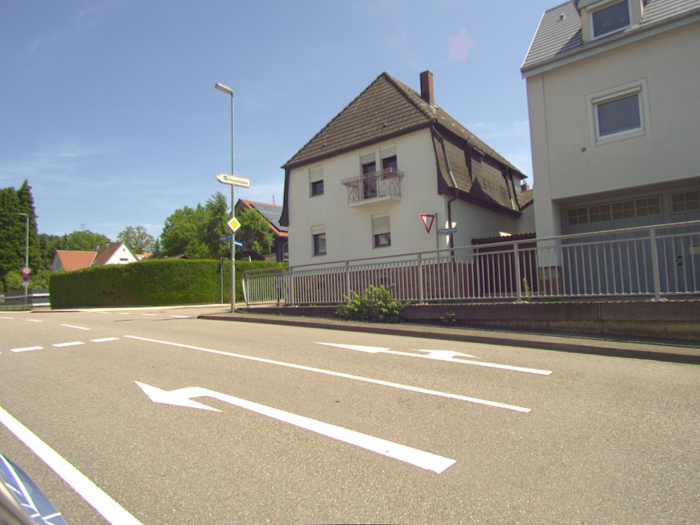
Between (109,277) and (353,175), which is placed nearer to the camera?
(353,175)

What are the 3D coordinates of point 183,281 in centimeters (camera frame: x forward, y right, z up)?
(2873, -1082, -117)

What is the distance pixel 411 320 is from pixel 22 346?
935cm

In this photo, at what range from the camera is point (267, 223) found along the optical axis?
116ft

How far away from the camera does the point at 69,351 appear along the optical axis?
9.61 meters

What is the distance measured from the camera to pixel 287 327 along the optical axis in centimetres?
1247

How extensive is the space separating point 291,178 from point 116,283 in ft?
47.5

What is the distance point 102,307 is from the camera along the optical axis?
28810mm

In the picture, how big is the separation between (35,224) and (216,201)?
3397 centimetres

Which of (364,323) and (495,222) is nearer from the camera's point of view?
(364,323)

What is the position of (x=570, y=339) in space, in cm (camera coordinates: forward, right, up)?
(811, 415, -140)

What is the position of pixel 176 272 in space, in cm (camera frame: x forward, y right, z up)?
(2864, -1121, -63)

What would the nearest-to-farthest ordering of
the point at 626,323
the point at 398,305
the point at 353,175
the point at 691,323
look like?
the point at 691,323, the point at 626,323, the point at 398,305, the point at 353,175

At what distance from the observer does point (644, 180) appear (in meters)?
12.6

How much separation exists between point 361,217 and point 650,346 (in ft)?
43.9

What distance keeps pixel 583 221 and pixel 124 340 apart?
48.4 feet

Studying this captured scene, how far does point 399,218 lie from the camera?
17994 mm

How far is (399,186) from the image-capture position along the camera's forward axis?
1801 centimetres

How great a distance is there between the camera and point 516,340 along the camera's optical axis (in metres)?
8.14

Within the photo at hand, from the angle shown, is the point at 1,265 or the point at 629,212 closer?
the point at 629,212

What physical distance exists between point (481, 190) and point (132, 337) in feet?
49.8

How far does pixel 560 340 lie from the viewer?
790 centimetres

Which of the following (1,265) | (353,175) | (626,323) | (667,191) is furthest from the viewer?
(1,265)
